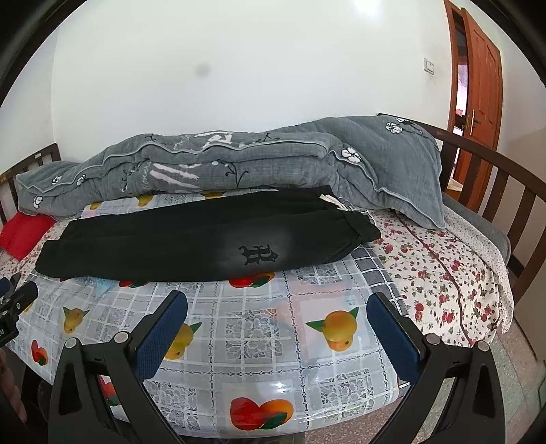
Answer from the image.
Range to the spot at 338,83?
[A] 1516 mm
[B] 756 mm
[C] 1070 mm

B

Camera-to-spot at 297,164 range?
[A] 605 mm
[B] 2416 mm
[C] 4831 mm
[D] 1209 mm

A

What's the range from the camera to the spot at 316,214?
[A] 1045 mm
[B] 4890 mm
[C] 483 mm
[D] 2261 mm

C

